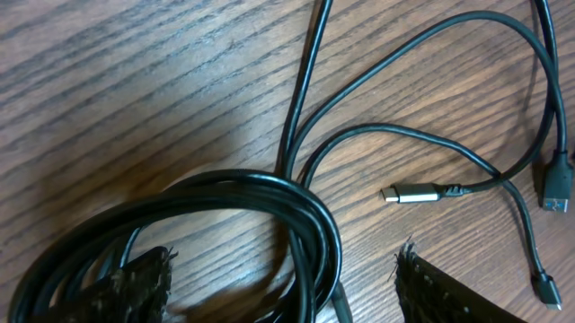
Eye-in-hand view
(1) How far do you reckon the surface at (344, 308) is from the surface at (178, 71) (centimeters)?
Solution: 14.7 centimeters
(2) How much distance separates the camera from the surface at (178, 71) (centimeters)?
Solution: 12.3 centimeters
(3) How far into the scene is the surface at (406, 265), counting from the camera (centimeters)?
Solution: 8.9 centimeters
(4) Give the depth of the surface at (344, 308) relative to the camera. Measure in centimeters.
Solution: 16.0 centimeters
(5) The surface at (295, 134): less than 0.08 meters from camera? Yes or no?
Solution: No
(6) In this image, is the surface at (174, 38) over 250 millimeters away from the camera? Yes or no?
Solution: No
